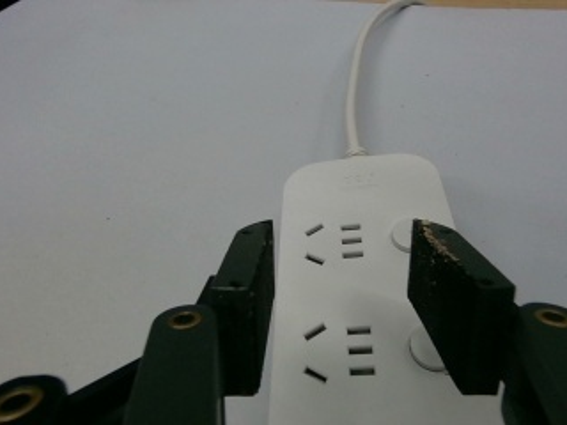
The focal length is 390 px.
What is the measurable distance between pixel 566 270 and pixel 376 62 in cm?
18.3

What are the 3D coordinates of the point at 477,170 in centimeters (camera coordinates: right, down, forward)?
(10.0, -2.1, 19.1)

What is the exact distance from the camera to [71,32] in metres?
0.417

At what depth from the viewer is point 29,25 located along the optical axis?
0.454 metres

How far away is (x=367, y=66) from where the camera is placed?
10.57 inches

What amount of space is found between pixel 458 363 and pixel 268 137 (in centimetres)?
19.1

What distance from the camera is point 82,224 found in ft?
0.745

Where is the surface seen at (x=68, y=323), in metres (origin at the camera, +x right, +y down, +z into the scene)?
(-0.101, 0.052, 0.186)

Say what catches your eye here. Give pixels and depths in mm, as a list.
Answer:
- strip [358,190]: 160 mm

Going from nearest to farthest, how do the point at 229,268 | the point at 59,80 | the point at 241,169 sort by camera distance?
1. the point at 229,268
2. the point at 241,169
3. the point at 59,80

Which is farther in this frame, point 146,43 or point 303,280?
point 146,43

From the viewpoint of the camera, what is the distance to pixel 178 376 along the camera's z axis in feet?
0.182

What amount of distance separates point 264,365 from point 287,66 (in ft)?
0.721

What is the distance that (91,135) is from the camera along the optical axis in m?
0.284

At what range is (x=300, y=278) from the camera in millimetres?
140

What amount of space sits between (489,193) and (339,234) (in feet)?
0.285

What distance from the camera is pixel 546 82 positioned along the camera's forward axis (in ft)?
0.726

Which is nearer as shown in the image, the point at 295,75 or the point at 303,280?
the point at 303,280
